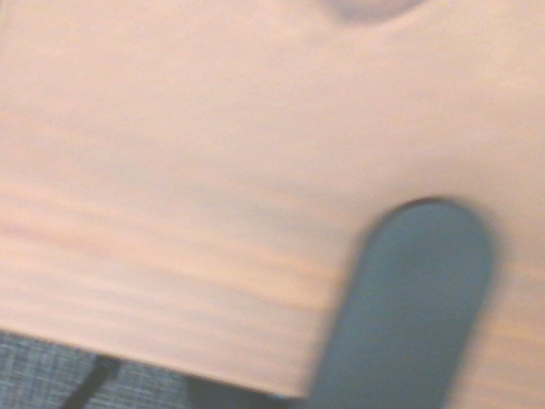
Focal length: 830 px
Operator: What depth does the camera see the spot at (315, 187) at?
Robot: 0.217 meters
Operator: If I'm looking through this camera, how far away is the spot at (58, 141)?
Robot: 0.215 meters
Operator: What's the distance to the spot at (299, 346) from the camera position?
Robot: 0.220 meters
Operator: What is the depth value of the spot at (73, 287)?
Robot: 0.217 meters
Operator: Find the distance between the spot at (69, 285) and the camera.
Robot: 0.217 meters
